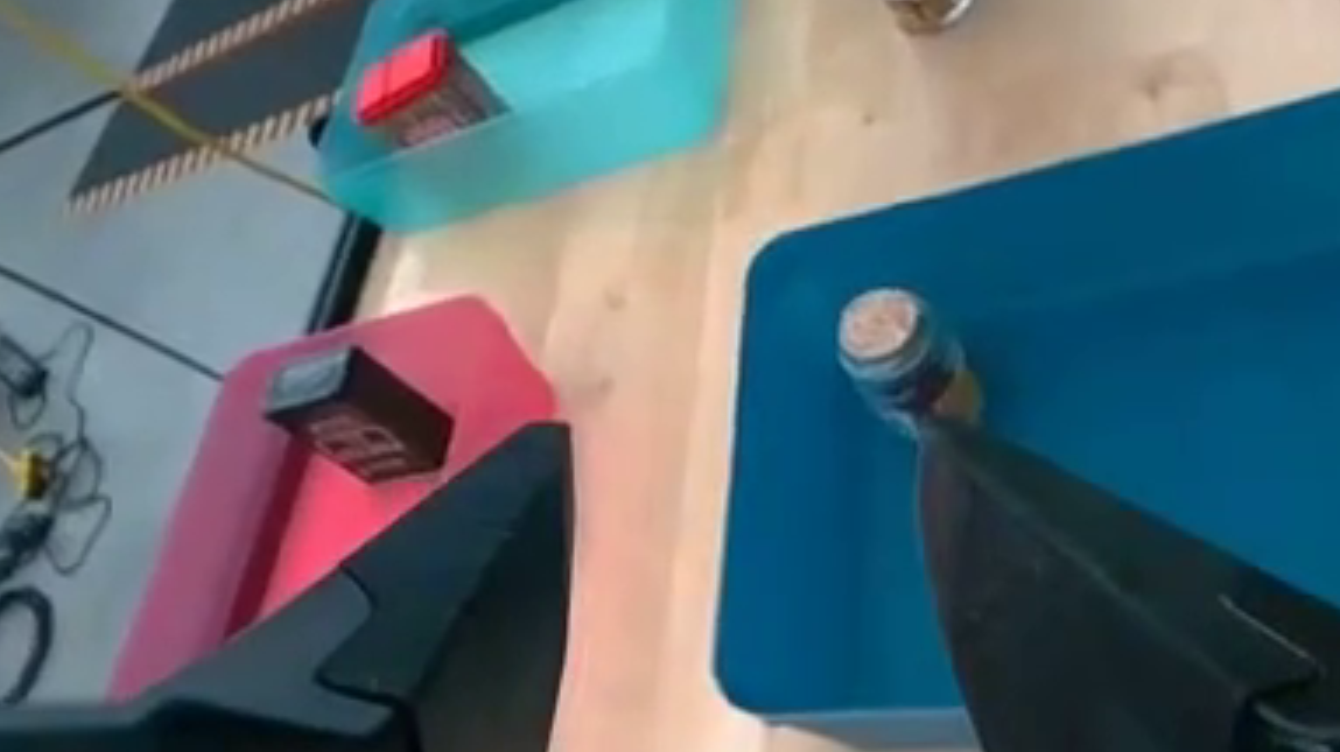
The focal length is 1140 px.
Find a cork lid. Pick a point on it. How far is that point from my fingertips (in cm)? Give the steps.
Where the fingertips would meet: at (730, 482), depth: about 11.0 cm
Cork lid: at (883, 320), depth: about 40.6 cm
Forward = object depth - fingertip depth = 40.6 - 11.0 = 29.6 cm
Right of the fingertips: about 8.2 cm
Down from the fingertips: about -0.6 cm
Total distance = sqrt(forward^2 + right^2 + down^2) = sqrt(29.6^2 + 8.2^2 + (-0.6)^2) = 30.7 cm
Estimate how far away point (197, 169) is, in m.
3.107
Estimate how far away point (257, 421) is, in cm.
62.2
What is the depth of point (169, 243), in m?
2.955
